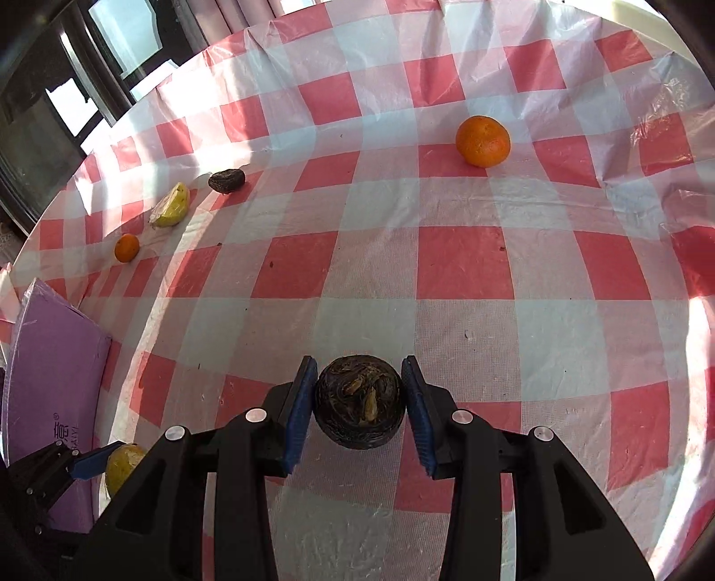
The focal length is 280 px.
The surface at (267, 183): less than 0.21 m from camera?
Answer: no
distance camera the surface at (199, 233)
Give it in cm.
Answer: 25.2 cm
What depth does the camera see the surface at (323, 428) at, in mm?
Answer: 103 mm
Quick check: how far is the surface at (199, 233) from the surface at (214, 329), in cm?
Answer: 13.2 cm
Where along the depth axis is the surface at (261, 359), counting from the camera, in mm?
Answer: 158 mm
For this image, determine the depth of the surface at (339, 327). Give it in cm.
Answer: 15.5 cm
